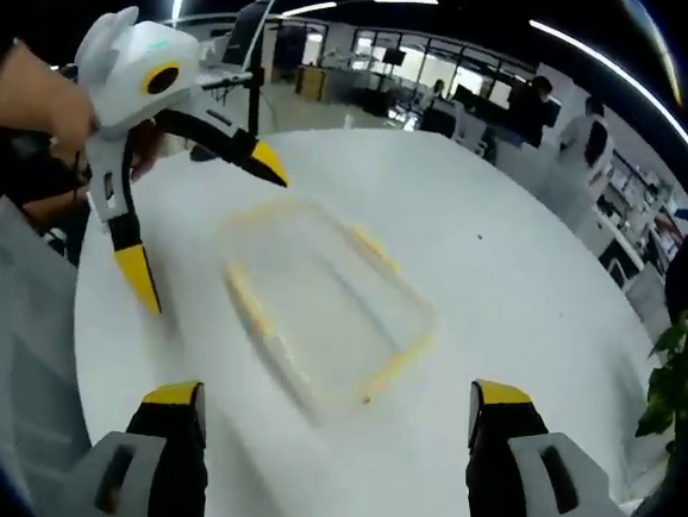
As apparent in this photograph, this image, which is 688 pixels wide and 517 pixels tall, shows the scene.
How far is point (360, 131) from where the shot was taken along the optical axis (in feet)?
2.282

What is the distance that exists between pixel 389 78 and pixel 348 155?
4659mm

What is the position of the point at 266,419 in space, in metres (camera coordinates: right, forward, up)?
(-0.059, 0.159, -0.125)

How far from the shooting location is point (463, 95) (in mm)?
3079

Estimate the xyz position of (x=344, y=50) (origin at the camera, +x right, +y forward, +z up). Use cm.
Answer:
(6.1, 370.7, 408.1)

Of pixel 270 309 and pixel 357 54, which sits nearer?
pixel 270 309

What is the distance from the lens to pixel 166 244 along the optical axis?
0.838 feet

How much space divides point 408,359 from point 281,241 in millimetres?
195

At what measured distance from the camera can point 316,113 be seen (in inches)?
130.51

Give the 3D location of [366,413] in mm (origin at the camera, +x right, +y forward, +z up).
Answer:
(19, 178, -127)

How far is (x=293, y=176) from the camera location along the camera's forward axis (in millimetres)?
413

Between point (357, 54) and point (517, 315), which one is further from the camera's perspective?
point (357, 54)

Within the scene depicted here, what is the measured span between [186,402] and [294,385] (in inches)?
4.91

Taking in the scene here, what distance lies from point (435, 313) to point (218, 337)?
0.738ft

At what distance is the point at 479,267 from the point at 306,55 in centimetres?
537.1

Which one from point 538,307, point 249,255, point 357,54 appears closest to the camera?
point 249,255

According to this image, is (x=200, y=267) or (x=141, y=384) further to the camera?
(x=200, y=267)

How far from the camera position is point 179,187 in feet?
1.116

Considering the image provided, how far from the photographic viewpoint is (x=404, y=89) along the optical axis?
3.887m

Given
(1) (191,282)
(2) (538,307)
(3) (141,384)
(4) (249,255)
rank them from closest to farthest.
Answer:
(3) (141,384) < (1) (191,282) < (4) (249,255) < (2) (538,307)

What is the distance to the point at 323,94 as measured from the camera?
3844 mm

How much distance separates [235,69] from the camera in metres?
0.469

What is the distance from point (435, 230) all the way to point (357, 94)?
4.695 m
